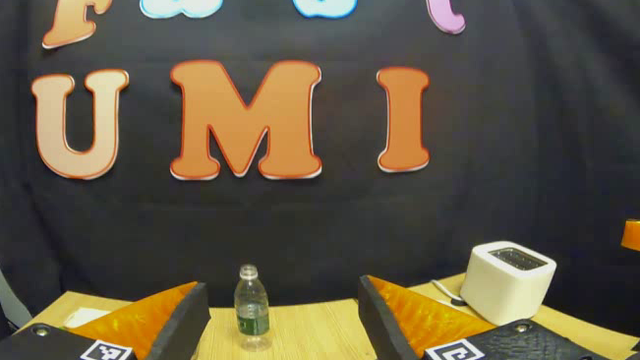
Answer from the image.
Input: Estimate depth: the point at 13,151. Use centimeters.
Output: 55.8 cm
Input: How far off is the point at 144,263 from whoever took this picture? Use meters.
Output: 0.718 m
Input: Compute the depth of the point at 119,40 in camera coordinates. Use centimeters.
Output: 59.2 cm
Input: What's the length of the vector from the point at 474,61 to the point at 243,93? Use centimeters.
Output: 64.2 cm
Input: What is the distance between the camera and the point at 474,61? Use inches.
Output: 29.6 in
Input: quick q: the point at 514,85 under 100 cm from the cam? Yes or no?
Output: yes
